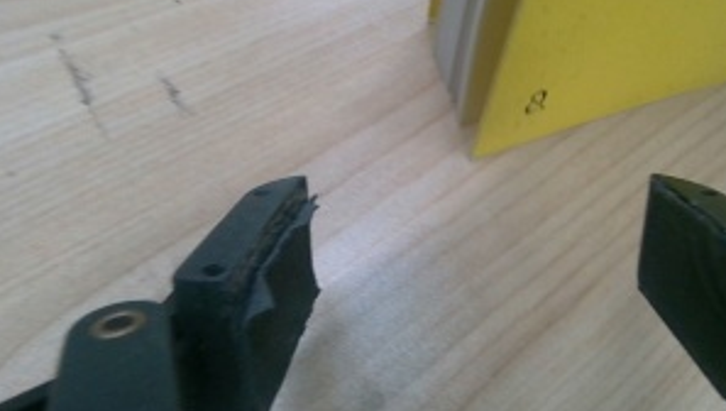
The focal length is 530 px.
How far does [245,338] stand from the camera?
0.072 meters

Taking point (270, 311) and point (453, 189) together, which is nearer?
point (270, 311)

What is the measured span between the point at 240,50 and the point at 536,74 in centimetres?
9.1

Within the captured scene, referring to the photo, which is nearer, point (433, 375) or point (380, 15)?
point (433, 375)

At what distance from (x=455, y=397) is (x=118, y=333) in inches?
3.22

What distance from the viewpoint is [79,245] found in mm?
140

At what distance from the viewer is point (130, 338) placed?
0.218ft

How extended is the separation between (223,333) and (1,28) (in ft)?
0.493

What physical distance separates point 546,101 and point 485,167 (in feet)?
0.083

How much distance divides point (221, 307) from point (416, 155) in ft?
0.301

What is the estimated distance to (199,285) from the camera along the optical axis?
0.230 ft

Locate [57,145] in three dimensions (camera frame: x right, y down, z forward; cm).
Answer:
(-8.2, -1.6, 15.2)

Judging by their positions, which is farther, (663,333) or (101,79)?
(101,79)

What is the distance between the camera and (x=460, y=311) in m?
0.133

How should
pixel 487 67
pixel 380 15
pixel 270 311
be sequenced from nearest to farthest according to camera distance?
pixel 270 311 → pixel 487 67 → pixel 380 15

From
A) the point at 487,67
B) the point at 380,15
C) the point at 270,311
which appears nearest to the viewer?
the point at 270,311

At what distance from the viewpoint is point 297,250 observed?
91 mm

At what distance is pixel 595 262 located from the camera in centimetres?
13.8

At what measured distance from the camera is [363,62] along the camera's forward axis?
0.540ft

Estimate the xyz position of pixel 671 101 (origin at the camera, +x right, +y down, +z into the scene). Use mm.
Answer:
(100, -34, 160)

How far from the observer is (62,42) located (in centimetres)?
16.7

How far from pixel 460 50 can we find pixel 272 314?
0.296 ft

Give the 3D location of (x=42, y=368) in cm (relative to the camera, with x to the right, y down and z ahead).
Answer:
(-7.1, 3.6, 12.8)
